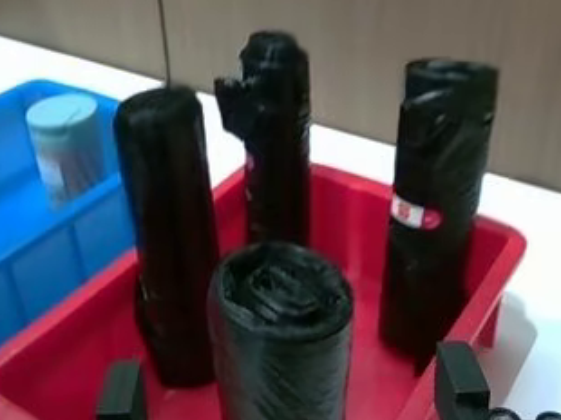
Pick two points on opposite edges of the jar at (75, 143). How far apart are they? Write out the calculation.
Real size ≈ 4.7 cm
Edges: (35, 155), (101, 137)
Apparent size = √((101 − 35)² + (155 − 137)²) = 68 px
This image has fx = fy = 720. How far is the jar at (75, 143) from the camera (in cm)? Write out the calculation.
Distance = focal length × real size / apparent size = 720 × 4.7 / 68 = 49.8 cm
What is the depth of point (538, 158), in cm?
55.0
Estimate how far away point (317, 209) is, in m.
0.458
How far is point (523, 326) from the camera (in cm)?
42.7
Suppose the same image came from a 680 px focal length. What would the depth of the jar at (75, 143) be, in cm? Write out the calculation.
Distance = focal length × real size / apparent size = 680 × 4.7 / 68 = 47.0 cm
